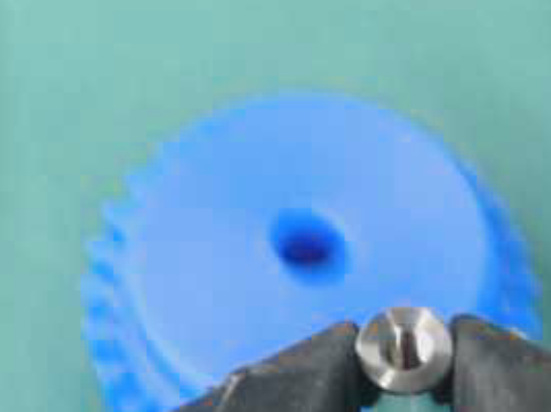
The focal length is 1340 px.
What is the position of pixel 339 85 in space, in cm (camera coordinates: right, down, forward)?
(1.6, -3.0, 34.1)

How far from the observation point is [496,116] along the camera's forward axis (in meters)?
0.332

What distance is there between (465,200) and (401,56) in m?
0.085

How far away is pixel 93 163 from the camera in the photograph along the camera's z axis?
33.3 centimetres

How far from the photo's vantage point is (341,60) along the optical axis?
345 mm

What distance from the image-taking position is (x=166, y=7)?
358 millimetres

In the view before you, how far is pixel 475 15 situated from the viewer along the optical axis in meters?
0.349

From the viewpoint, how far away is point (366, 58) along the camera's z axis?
13.56 inches

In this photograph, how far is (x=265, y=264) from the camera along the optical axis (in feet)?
0.855

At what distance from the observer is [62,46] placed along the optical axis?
353 millimetres

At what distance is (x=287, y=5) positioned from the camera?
0.355 m

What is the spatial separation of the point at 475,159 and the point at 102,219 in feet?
0.298

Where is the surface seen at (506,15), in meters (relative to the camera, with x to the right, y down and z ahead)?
(0.060, -0.050, 0.349)

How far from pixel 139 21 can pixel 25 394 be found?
0.350 ft

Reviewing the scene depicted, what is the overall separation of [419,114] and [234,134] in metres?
0.071

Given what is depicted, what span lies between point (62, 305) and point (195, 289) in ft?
0.211

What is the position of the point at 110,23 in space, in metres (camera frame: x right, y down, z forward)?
(-0.042, -0.047, 0.356)

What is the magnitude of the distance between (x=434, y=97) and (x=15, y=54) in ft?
0.353
